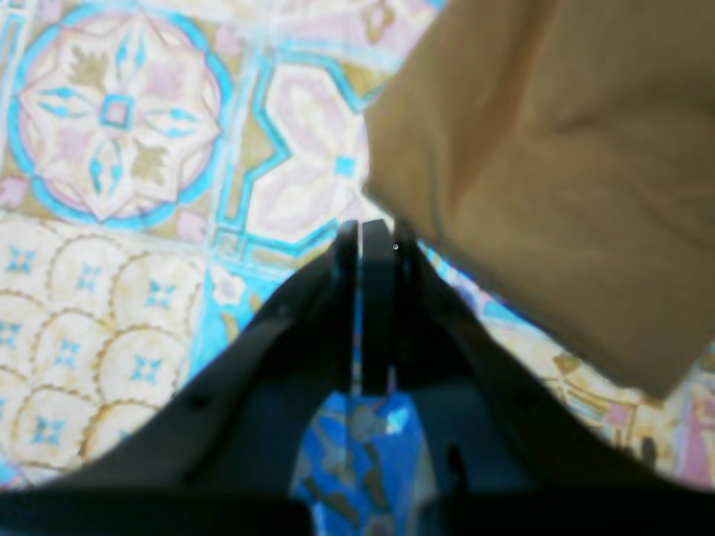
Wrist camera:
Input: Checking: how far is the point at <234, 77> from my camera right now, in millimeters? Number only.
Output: 159
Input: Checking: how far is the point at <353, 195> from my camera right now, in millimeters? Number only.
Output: 154
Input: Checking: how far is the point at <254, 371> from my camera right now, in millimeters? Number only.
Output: 71
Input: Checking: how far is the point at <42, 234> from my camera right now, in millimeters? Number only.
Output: 161
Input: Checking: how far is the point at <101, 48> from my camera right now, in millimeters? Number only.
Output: 163
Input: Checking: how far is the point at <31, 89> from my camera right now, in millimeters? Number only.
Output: 164
